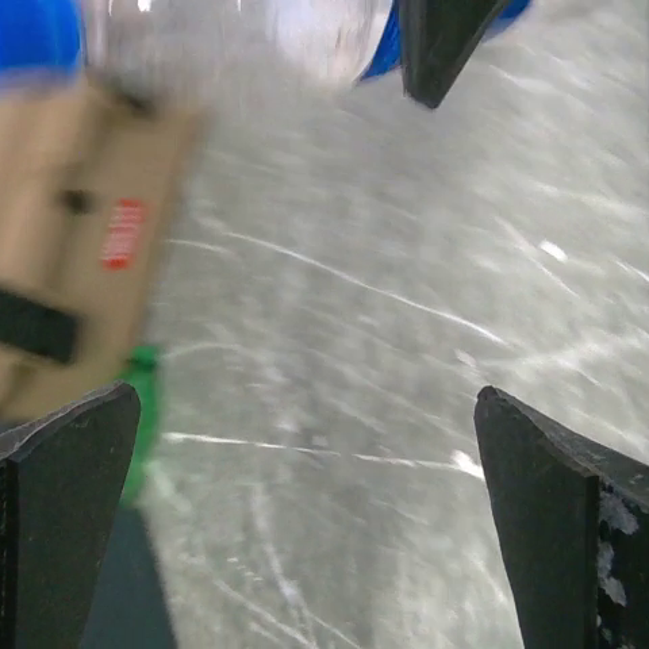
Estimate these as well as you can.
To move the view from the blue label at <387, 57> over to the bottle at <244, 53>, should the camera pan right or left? left
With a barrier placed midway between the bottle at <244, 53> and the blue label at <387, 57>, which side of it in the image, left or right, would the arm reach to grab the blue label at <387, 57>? right
